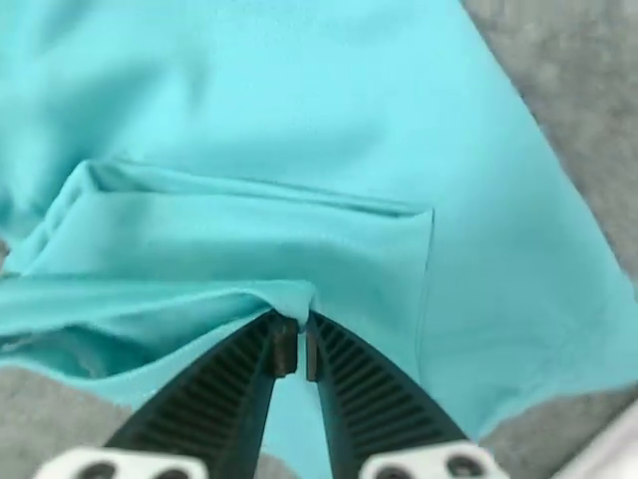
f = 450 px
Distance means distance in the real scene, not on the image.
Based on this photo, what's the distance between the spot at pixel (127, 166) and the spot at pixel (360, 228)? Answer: ~7.3cm
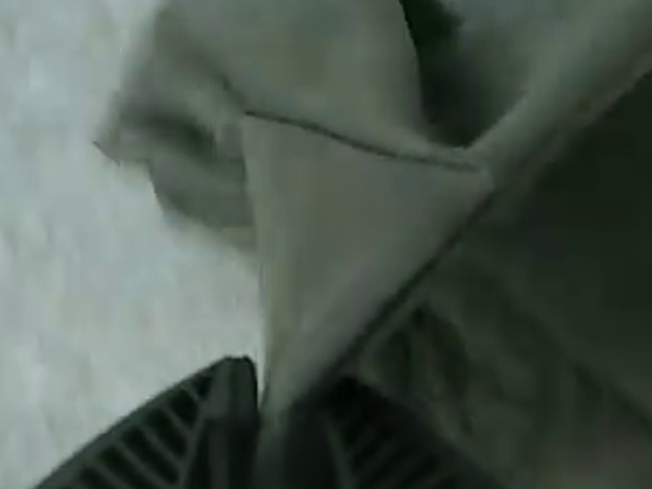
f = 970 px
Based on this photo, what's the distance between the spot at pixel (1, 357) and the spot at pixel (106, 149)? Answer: ~5.6cm
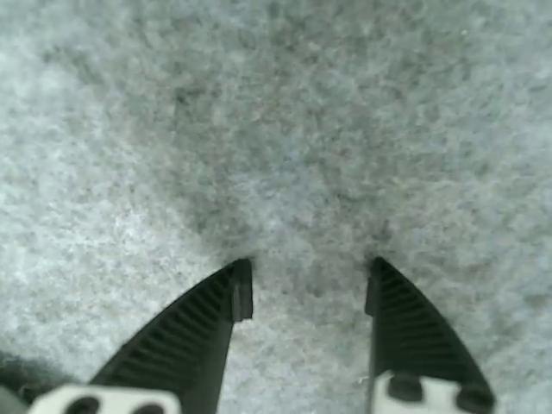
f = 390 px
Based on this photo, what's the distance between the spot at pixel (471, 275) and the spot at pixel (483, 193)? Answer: ~3.5cm
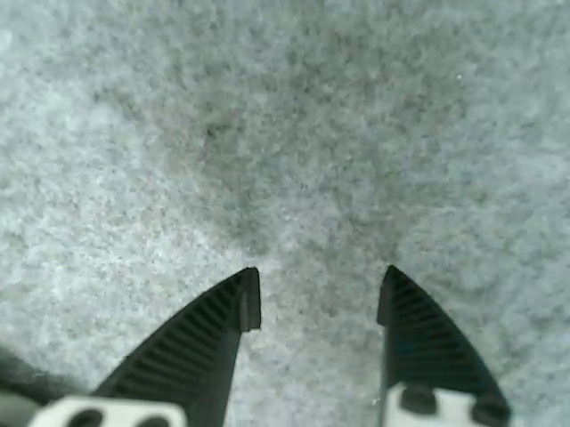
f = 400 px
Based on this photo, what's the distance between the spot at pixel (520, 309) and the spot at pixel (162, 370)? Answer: ~13.6cm
